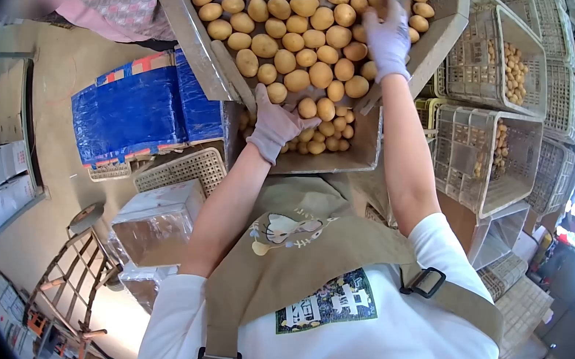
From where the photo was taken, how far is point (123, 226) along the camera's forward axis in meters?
0.82

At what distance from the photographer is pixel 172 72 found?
2.491 ft

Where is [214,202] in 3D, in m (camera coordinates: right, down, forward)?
(-0.117, 0.037, 0.346)

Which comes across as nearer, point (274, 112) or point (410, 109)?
point (410, 109)

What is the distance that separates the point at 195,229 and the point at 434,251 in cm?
33.7

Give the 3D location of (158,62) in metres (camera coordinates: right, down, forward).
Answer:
(-0.545, -0.464, 0.728)

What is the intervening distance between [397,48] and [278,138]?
251 mm

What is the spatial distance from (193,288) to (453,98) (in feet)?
3.36

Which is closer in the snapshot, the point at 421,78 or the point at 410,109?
the point at 410,109

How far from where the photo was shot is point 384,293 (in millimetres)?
191

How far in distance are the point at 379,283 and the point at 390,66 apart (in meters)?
0.29

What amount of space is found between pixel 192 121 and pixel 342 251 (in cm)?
78.5

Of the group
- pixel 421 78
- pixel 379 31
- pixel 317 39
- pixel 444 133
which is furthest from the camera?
pixel 444 133

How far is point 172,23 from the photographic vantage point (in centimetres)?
26.3

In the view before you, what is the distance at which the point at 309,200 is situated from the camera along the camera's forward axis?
0.40 m

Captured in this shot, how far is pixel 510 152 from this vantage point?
0.75 meters

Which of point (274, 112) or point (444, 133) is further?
point (444, 133)

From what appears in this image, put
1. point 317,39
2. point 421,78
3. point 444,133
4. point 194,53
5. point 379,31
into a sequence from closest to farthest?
point 379,31 < point 194,53 < point 421,78 < point 317,39 < point 444,133

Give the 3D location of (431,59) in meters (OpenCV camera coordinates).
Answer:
(0.268, -0.224, 0.317)

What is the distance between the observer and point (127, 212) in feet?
2.48

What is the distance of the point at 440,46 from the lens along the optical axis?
30.1 centimetres

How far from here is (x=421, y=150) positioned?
0.941 feet

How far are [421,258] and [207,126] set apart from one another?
0.80 m
